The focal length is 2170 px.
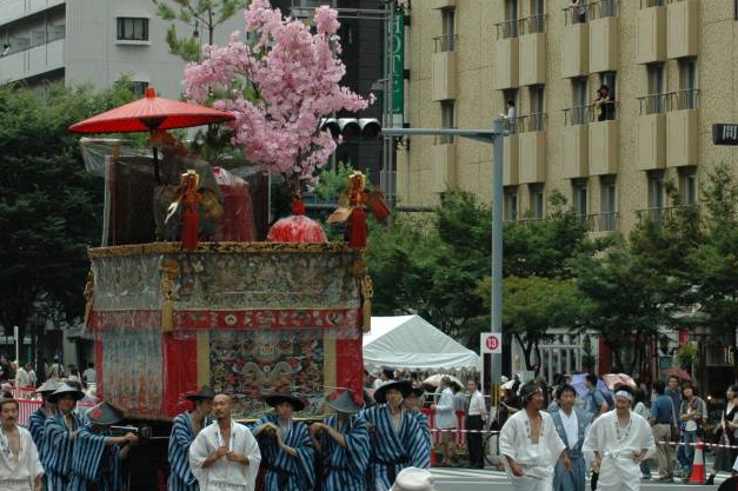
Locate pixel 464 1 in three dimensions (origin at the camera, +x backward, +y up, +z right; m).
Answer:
(-65.97, 7.42, 2.90)

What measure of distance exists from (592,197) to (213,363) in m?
39.2

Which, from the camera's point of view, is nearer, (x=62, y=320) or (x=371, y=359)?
(x=371, y=359)

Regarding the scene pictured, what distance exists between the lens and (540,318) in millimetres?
49403

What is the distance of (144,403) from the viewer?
2207 centimetres

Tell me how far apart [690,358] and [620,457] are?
1159 inches

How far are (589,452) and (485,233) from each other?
31679mm

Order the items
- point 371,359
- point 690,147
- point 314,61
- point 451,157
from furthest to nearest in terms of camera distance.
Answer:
point 451,157 > point 690,147 > point 371,359 > point 314,61

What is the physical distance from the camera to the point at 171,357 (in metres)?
21.6

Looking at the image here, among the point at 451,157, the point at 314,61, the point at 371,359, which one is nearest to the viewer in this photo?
the point at 314,61

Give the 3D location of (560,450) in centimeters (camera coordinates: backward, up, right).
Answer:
(-2268, -213, 200)

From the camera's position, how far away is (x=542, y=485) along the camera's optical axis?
22566 millimetres

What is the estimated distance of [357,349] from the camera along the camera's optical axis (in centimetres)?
2231

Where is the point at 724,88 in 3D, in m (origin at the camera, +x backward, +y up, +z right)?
(-54.23, 3.92, 8.89)

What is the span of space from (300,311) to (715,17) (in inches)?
1358

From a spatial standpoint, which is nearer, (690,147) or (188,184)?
(188,184)

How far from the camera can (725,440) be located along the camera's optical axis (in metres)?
37.1

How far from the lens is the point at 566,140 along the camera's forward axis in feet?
200

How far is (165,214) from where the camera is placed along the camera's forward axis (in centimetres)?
2245

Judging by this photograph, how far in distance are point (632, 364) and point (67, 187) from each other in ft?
58.9

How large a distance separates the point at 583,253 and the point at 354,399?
1218 inches

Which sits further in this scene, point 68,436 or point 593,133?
point 593,133

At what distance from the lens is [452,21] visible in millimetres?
66916
